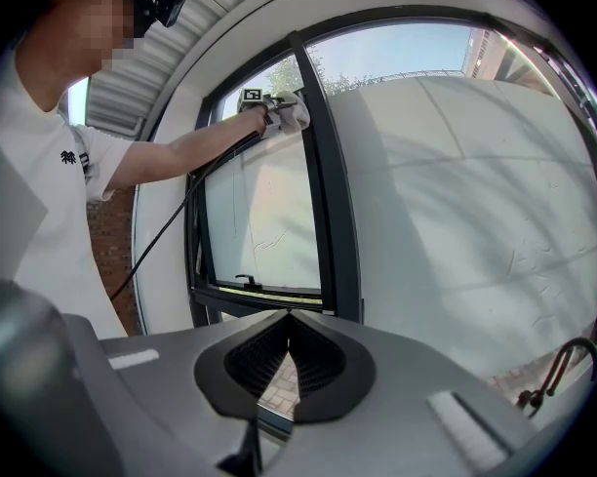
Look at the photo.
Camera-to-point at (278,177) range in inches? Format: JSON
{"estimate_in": 24.9}
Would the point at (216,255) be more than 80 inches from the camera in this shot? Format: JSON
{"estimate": false}
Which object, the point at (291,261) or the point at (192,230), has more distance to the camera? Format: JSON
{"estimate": "point at (192,230)"}
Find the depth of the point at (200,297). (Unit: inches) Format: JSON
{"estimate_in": 28.6}
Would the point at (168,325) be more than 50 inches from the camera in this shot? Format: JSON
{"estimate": false}
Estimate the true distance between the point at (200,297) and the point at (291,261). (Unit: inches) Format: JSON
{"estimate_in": 23.5}
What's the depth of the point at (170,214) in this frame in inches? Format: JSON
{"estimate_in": 28.4}
